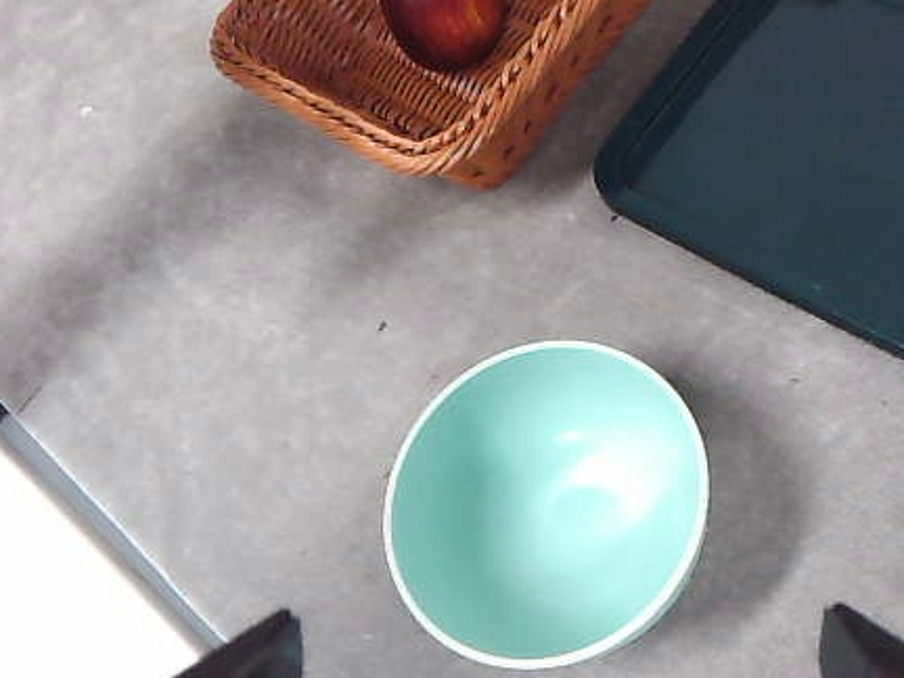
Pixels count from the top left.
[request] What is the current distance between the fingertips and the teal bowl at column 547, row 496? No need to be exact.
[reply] 0.26 meters
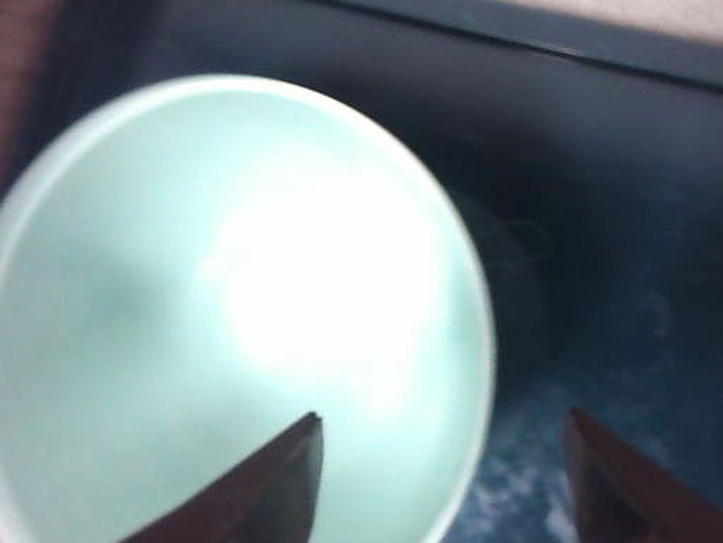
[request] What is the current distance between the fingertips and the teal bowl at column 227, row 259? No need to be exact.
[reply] 0.09 meters
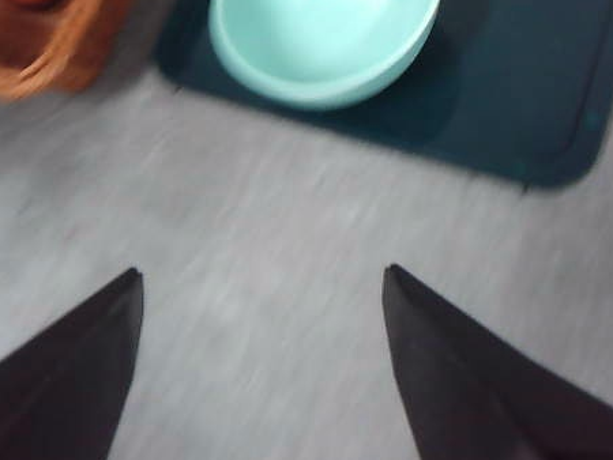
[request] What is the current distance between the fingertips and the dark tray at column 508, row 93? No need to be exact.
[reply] 0.24 meters
